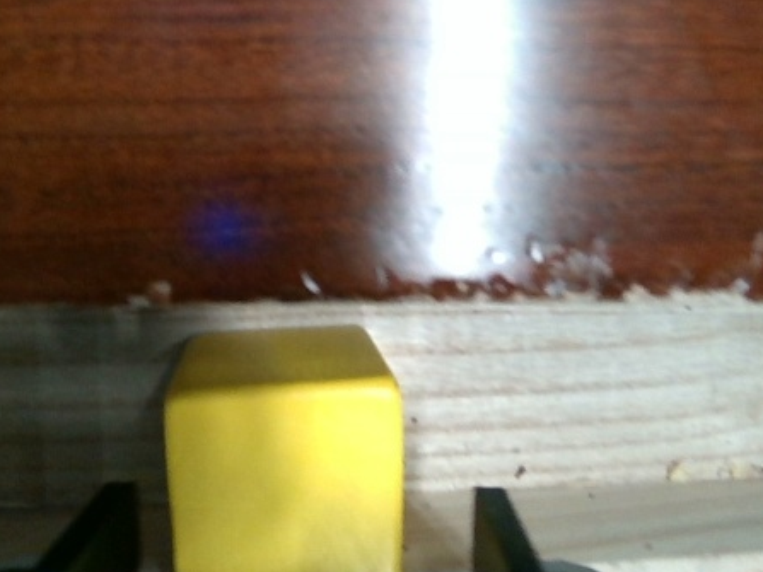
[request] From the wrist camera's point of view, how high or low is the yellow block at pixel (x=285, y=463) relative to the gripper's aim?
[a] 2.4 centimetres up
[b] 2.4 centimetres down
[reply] [a] 2.4 centimetres up
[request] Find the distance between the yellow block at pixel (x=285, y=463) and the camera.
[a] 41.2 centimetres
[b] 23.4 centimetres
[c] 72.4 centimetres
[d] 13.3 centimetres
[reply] [d] 13.3 centimetres
